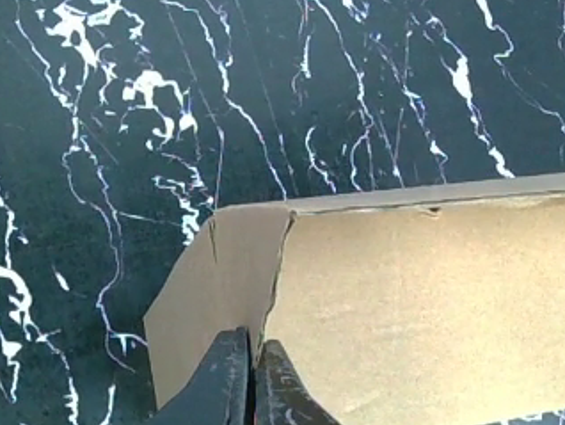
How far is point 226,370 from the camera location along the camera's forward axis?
10.8 cm

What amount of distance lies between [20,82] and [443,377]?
0.278 metres

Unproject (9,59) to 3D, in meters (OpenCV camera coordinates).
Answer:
(-0.142, -0.079, 0.361)

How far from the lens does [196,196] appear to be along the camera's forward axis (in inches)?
14.35

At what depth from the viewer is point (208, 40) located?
15.59 inches

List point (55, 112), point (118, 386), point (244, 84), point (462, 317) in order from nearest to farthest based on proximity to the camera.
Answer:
point (462, 317)
point (118, 386)
point (55, 112)
point (244, 84)

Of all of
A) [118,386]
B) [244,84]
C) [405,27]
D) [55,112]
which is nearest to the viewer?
[118,386]

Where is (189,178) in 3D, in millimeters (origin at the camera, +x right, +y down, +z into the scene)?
(-49, -17, 367)

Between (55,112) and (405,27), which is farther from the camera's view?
(405,27)

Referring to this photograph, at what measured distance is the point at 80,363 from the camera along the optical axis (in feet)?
1.059

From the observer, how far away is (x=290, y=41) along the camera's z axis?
410 mm

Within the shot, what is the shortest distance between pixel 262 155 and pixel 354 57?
8.8 cm

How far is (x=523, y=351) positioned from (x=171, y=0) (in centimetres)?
29.4

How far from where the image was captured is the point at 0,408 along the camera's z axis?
307 mm

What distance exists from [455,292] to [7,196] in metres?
0.242

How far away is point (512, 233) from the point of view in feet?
0.628

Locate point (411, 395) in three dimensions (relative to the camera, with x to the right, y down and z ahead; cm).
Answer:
(3.2, 4.5, 16.8)

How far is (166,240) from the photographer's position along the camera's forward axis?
353 mm

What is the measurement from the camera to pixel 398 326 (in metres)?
0.171

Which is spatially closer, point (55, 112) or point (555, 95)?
point (55, 112)

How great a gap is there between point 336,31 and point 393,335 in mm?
286

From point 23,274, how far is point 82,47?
0.419ft
